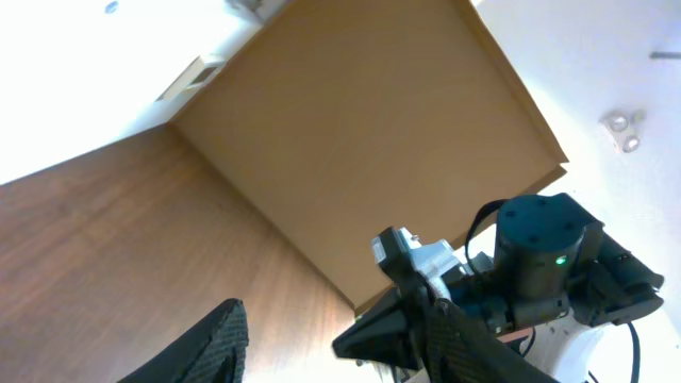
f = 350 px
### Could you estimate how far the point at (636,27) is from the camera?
About 236 cm

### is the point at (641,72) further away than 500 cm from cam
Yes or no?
No

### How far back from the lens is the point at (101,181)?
About 63 cm

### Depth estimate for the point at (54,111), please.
About 43 cm

